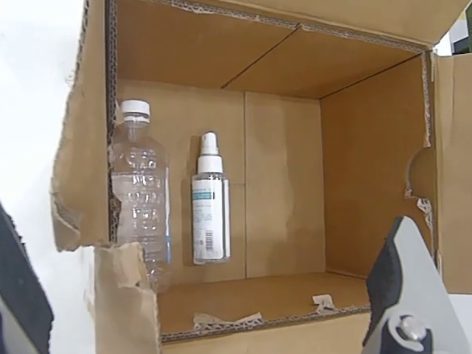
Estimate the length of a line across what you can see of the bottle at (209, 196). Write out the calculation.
Actual size ≈ 13.9 cm
Edge pixels: (208, 132), (212, 262)
Size in pixels = √((212 − 208)² + (262 − 132)²) = 130 px
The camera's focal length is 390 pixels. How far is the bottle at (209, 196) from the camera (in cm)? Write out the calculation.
Distance from the camera = focal length × actual size / size in pixels = 390 × 13.9 / 130 = 41.7 cm
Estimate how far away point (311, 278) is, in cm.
44.4
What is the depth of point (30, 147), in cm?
37.2
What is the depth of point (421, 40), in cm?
34.2
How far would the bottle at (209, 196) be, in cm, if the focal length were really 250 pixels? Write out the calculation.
Distance from the camera = focal length × actual size / size in pixels = 250 × 13.9 / 130 = 26.7 cm
